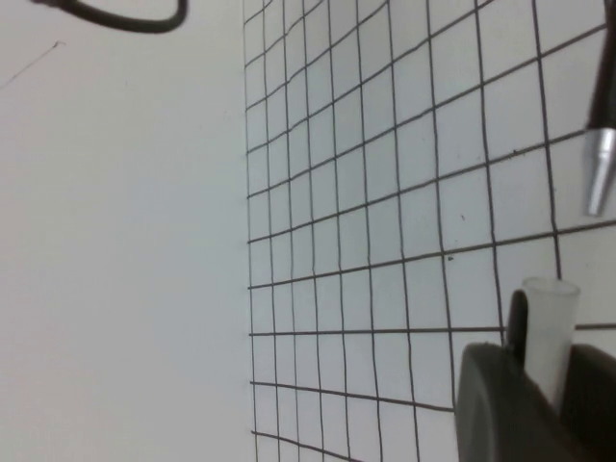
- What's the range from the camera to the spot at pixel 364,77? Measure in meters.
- 0.456 meters
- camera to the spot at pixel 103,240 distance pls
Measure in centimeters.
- 52.1 centimeters
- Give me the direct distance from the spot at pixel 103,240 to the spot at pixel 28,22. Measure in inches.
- 7.9 inches
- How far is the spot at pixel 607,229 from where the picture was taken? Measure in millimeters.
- 277 millimeters
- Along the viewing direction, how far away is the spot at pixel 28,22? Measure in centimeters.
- 51.2 centimeters
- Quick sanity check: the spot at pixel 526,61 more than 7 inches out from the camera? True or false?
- True
